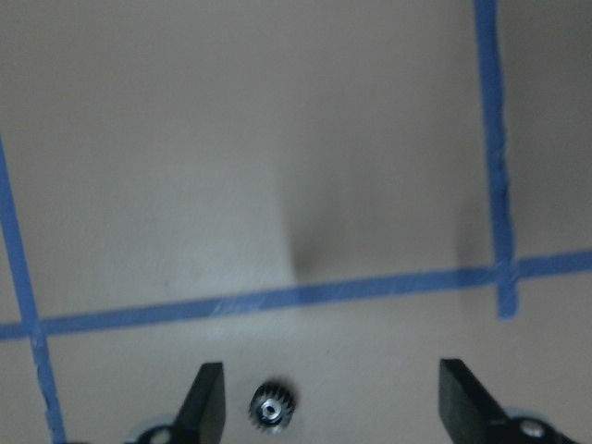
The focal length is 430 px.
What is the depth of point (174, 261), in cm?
21.8
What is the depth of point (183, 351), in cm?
22.3
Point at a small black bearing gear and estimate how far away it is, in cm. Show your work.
Position in the image: (272, 406)
Opposite edges: (252, 401), (291, 414)
Span in pixels = √((291 − 252)² + (414 − 401)²) = 41 px
True span ≈ 2.1 cm
Depth = focal length × true span / span in pixels = 430 × 2.1 / 41 = 22.0 cm
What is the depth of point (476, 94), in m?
0.192
